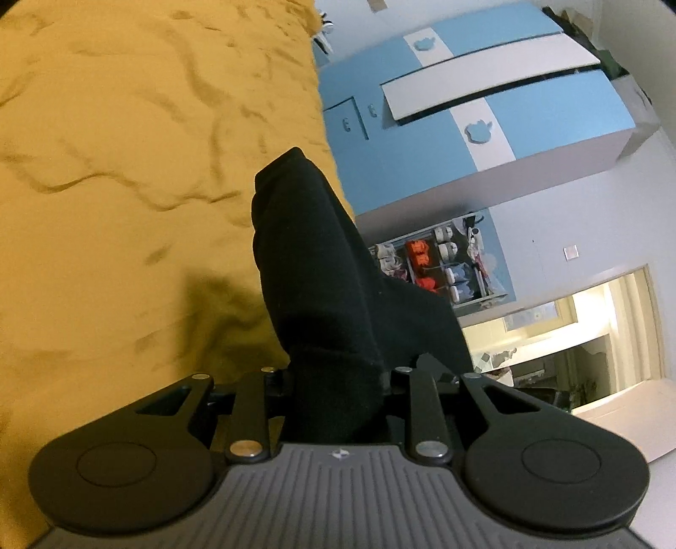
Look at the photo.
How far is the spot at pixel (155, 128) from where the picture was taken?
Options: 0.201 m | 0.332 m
0.201 m
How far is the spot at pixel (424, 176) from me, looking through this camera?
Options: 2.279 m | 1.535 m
1.535 m
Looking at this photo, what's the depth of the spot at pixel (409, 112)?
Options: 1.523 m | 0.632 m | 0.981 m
1.523 m
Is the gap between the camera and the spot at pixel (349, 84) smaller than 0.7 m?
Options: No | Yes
No
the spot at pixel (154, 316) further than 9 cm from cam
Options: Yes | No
Yes
